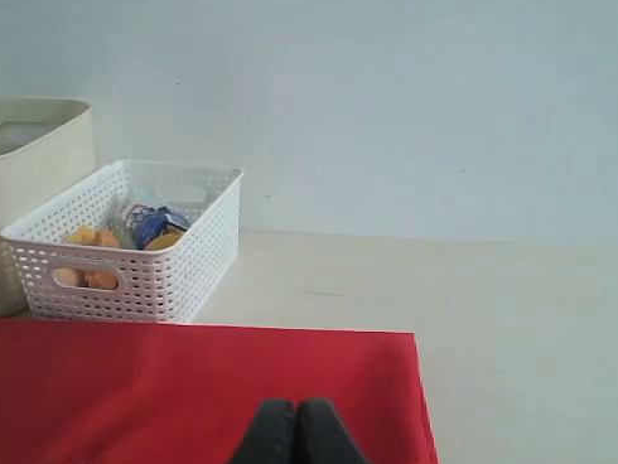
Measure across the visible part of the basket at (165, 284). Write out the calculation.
Physical size ≈ 21.7 cm
Opposite edges: (1, 235), (237, 246)
Apparent size = sqrt((237 - 1)^2 + (246 - 235)^2) = 236 px
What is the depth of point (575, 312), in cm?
55.0
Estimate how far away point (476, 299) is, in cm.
57.1
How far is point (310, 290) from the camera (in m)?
0.587
